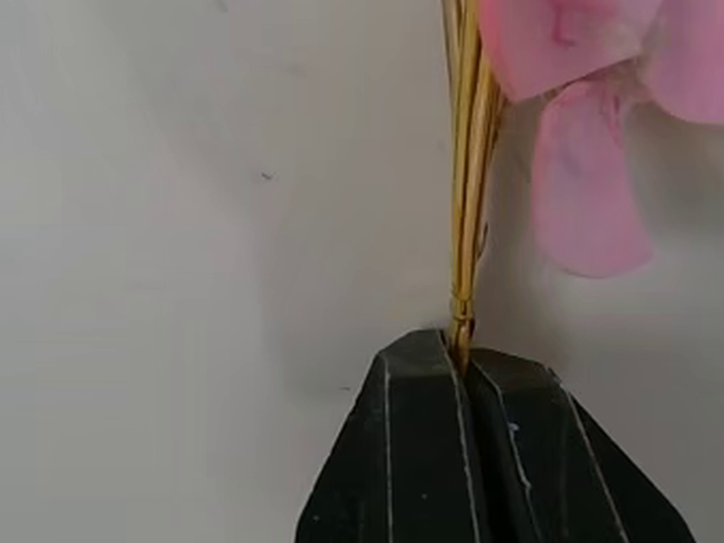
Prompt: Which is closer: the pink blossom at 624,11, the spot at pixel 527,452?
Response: The spot at pixel 527,452 is nearer.

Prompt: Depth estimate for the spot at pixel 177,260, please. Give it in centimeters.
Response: Roughly 11 centimeters.

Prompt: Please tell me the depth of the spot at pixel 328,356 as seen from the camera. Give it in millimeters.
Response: Close to 115 millimeters.

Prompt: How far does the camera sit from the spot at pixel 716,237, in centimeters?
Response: Its depth is about 11 centimeters.

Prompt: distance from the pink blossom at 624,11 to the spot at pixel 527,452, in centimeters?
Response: Approximately 5 centimeters.

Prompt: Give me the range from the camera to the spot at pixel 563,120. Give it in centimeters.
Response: 10 centimeters or so.

